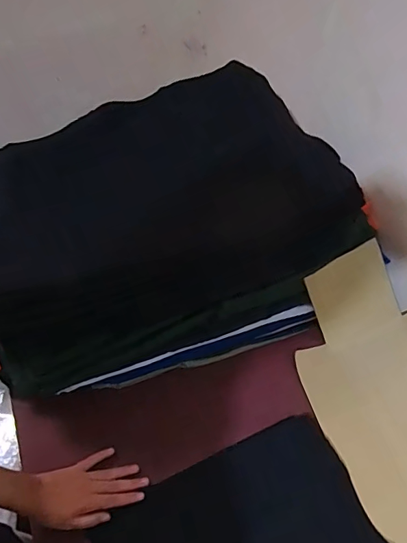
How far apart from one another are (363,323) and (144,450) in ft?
1.292

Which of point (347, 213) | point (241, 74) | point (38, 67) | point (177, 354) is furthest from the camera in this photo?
point (38, 67)

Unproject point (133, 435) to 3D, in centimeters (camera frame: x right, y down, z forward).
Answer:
(-10.4, 24.4, 65.7)

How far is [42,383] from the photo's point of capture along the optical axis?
0.590 metres

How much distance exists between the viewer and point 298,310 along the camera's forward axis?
2.376 ft

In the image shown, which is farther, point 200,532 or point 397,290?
point 397,290

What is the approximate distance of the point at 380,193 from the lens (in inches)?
31.16

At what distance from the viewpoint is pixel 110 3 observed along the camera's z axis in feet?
3.453

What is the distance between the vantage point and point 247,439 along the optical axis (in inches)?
26.39

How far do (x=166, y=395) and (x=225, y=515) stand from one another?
0.608 feet

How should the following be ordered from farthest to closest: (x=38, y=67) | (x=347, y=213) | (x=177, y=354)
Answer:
(x=38, y=67), (x=177, y=354), (x=347, y=213)

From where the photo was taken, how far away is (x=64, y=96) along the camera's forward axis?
4.493 ft

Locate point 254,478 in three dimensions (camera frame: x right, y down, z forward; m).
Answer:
(0.074, 0.302, 0.653)

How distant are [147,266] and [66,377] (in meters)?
0.192

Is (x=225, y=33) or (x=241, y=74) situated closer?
(x=241, y=74)

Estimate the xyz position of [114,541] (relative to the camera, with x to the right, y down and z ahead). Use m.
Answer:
(-0.122, 0.366, 0.600)

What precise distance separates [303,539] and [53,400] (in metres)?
0.403

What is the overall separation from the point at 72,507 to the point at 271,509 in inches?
10.96

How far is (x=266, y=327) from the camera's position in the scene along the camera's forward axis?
727 mm

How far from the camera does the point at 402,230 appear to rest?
0.745 metres

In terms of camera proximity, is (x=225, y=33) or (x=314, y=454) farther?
(x=225, y=33)

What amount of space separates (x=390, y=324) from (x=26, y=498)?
0.577 metres

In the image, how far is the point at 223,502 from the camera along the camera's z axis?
63.7cm
